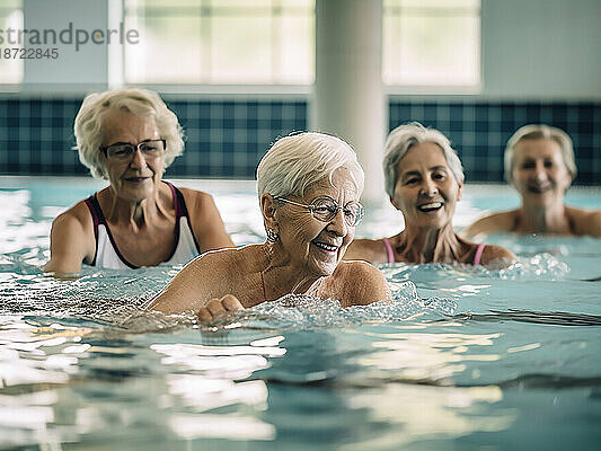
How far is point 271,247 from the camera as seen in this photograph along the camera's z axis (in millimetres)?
3308

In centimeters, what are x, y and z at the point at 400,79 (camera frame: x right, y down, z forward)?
(146, -213, 1417)

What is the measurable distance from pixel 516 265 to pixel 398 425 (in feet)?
9.26

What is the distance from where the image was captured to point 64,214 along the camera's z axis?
4734 mm

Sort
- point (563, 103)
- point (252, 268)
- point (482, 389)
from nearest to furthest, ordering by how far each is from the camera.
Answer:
1. point (482, 389)
2. point (252, 268)
3. point (563, 103)

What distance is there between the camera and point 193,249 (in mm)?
4812

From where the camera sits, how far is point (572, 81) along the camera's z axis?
1323 centimetres

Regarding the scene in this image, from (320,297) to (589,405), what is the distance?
44.5 inches

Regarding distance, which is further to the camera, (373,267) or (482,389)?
(373,267)

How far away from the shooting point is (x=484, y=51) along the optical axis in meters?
13.3

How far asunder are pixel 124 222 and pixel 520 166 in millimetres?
2590

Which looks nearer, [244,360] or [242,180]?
[244,360]

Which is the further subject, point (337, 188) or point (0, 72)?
point (0, 72)

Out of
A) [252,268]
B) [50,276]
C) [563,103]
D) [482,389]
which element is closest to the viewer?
[482,389]

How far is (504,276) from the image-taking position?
4.79 metres

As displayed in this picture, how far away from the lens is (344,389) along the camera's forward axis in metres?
2.59

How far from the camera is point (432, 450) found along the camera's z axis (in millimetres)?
2154

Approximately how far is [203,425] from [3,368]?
83cm

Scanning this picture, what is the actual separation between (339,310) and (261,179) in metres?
0.56

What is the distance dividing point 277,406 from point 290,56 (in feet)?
40.5

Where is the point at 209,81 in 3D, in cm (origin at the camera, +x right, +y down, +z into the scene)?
(-135, -213, 1442)

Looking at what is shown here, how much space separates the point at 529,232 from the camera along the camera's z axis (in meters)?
6.46

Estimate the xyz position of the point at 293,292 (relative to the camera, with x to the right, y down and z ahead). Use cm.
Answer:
(-2, 23, 330)
